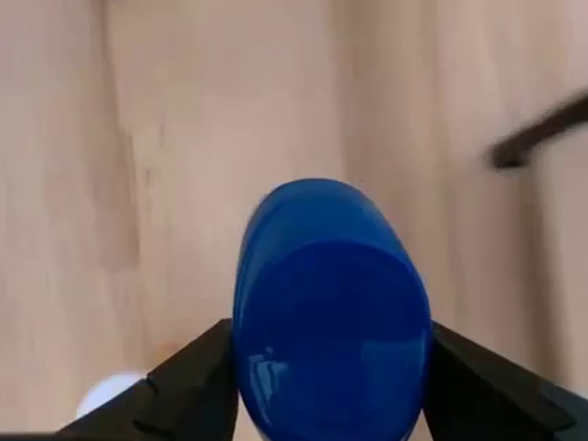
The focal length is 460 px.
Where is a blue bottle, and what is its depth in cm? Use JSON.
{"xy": [331, 316], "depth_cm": 8.5}
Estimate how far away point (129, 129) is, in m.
0.24
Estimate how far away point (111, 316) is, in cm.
24.2
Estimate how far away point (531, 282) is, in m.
0.23
